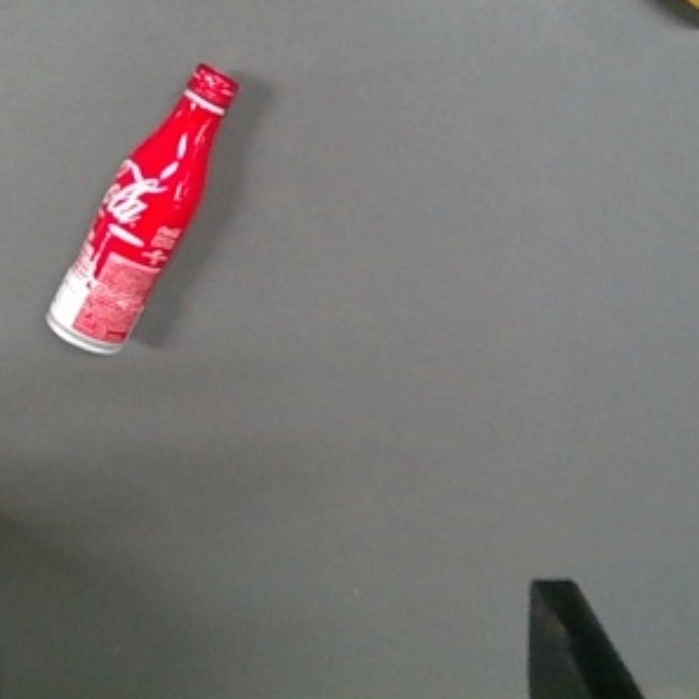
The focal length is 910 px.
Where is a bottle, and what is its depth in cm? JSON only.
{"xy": [149, 203], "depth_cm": 53.7}
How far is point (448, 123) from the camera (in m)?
0.569
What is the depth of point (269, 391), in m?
0.611
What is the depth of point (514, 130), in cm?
56.8
